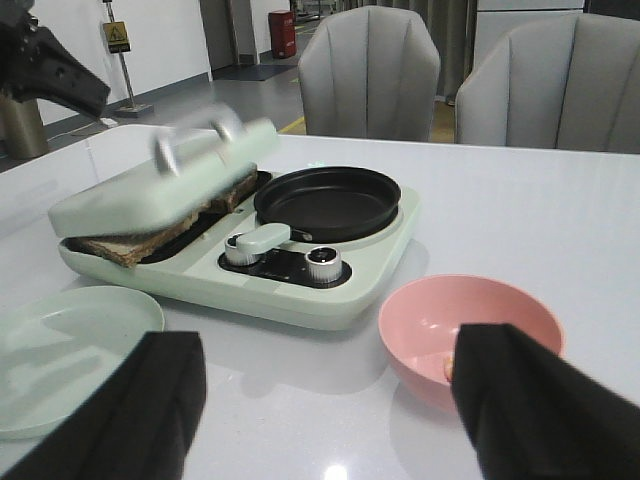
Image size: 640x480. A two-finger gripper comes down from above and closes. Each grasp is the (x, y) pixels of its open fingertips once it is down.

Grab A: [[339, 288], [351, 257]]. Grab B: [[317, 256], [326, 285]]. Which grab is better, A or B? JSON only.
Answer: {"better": "B", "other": "slips"}

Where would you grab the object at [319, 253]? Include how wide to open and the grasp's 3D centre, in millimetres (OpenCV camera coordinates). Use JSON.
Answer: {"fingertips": [[294, 272], [354, 268]], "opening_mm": 53, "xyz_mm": [6, 37, 436]}

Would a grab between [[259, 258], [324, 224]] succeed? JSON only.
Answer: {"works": false, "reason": "finger_hits_object"}

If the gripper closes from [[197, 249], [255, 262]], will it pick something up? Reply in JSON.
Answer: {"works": false, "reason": "finger_hits_object"}

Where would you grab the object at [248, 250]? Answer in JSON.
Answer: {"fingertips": [[237, 276], [292, 243]]}

